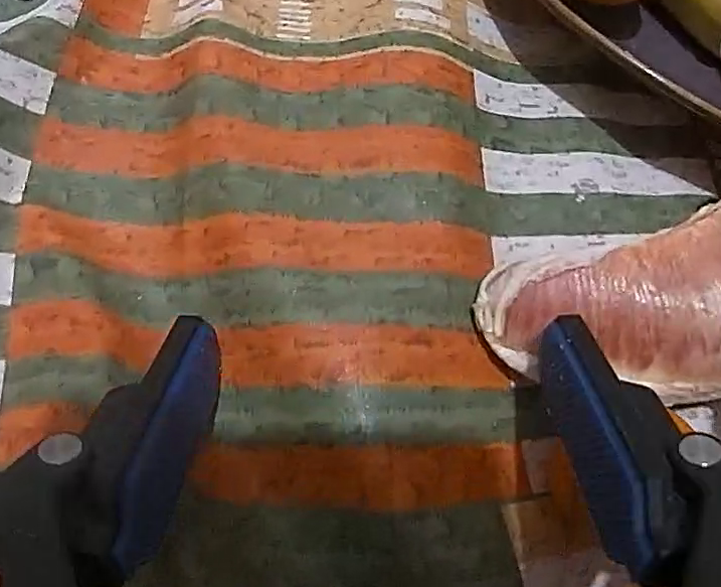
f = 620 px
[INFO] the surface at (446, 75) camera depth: 15.2 centimetres
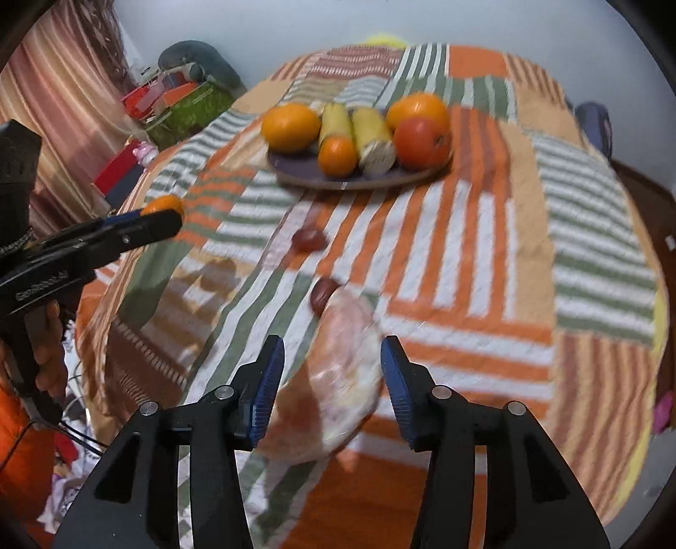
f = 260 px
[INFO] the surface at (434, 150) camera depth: 17.7 centimetres
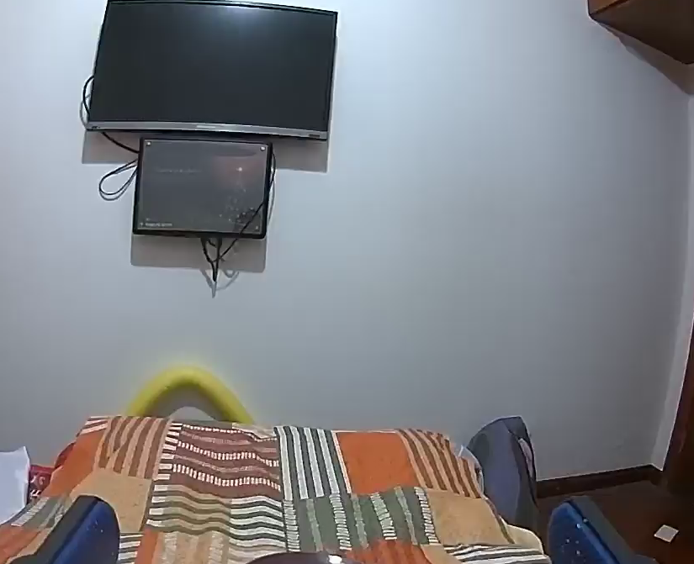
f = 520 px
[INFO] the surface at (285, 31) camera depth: 146.5 centimetres
